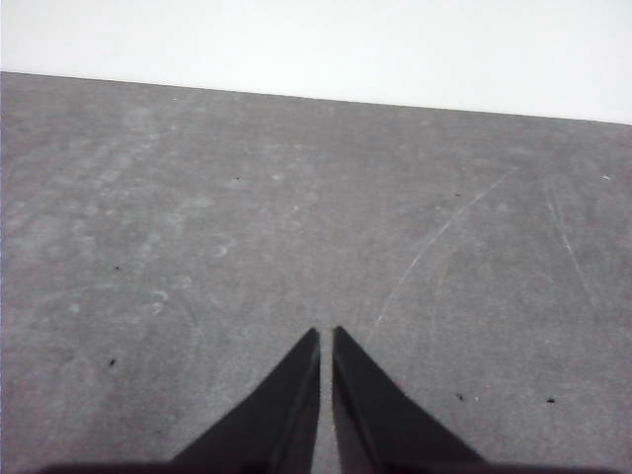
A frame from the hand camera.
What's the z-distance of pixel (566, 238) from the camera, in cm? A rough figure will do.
41 centimetres

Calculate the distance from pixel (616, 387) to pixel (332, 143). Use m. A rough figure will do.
0.39 metres

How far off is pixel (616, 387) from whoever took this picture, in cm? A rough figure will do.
27 centimetres

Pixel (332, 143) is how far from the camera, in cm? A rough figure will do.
55 centimetres

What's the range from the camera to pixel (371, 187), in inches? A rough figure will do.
18 inches

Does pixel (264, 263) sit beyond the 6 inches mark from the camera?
yep

